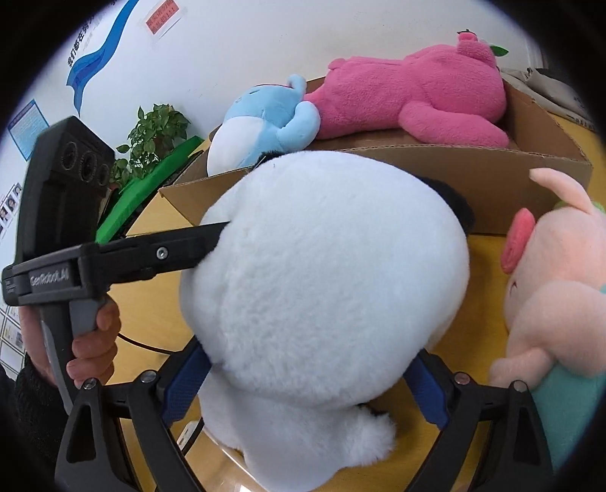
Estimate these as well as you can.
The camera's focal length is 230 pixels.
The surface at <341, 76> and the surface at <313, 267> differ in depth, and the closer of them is the surface at <313, 267>.
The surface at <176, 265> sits 3.6 in from the camera.
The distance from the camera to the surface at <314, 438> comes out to 3.2 in.
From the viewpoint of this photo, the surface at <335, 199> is 3.4 in away.
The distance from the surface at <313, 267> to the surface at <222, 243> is 1.6 in.
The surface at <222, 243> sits 3.6 in from the camera.
